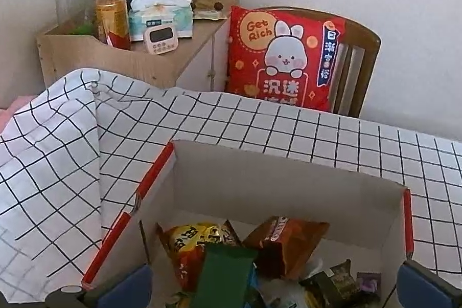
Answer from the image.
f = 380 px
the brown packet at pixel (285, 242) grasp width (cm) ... 7.4
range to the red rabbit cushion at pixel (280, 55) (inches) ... 43.4
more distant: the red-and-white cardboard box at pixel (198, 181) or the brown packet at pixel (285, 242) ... red-and-white cardboard box
